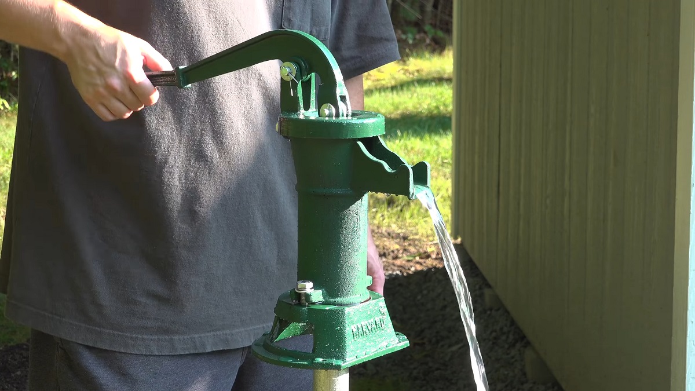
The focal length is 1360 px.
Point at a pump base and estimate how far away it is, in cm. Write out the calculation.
Pixel: (330, 333)
Edges: (254, 342), (404, 336)
Size in the image = √((404 − 254)² + (342 − 336)²) = 150 px
Physical size ≈ 17.9 cm
Distance from the camera = focal length × physical size ÷ size in the image = 1360 × 17.9 ÷ 150 = 162.3 cm
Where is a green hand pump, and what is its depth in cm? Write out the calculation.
Pixel: (323, 205)
Edges: (289, 30), (345, 388)
Size in the image = √((345 − 289)² + (388 − 30)²) = 362 px
Physical size ≈ 43.3 cm
Distance from the camera = focal length × physical size ÷ size in the image = 1360 × 43.3 ÷ 362 = 162.7 cm
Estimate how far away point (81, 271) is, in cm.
198.2
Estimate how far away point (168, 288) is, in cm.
200.7
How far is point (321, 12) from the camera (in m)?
2.188
